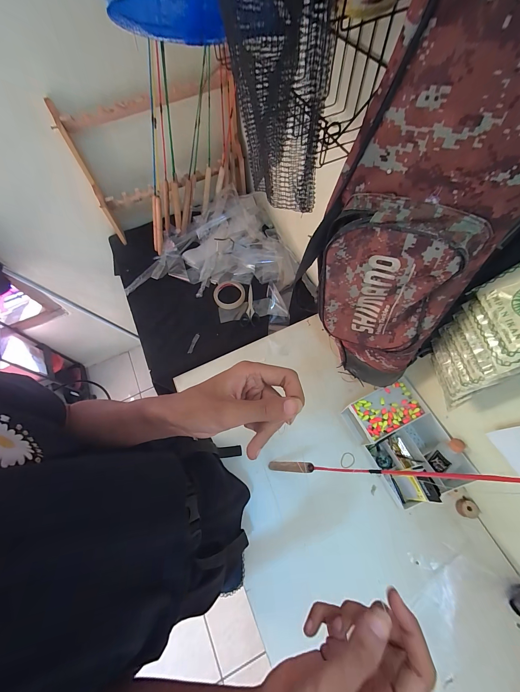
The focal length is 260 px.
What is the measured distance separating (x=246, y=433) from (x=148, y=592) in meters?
0.38

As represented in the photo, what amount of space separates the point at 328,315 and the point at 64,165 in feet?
2.77

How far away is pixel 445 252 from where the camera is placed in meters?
0.25

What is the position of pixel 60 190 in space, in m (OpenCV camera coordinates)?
(-0.601, -0.468, 0.790)

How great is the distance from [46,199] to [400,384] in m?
1.14

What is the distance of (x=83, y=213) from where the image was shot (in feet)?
2.79

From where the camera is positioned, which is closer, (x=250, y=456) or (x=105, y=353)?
(x=250, y=456)

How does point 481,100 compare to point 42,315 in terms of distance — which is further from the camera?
point 42,315

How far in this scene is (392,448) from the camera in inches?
23.75

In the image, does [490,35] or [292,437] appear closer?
[490,35]

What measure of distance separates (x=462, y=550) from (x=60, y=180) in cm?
135.2

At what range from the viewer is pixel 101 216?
85.4 centimetres

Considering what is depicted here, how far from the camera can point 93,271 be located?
3.340ft

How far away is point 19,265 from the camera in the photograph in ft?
3.08

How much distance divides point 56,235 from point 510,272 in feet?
3.89

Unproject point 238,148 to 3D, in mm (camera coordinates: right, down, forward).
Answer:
(-66, -613, 815)

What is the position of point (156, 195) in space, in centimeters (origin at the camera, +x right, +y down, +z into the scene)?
(-30.1, -43.8, 76.5)

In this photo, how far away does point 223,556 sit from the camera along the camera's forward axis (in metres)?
0.40

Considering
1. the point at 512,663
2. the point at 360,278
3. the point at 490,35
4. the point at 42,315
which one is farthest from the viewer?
the point at 42,315

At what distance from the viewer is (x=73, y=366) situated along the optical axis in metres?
1.33

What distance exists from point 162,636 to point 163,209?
1.00 metres

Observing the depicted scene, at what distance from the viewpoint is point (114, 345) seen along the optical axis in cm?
141.1

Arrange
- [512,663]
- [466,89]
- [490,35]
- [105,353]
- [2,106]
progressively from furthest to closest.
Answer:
1. [105,353]
2. [2,106]
3. [512,663]
4. [466,89]
5. [490,35]
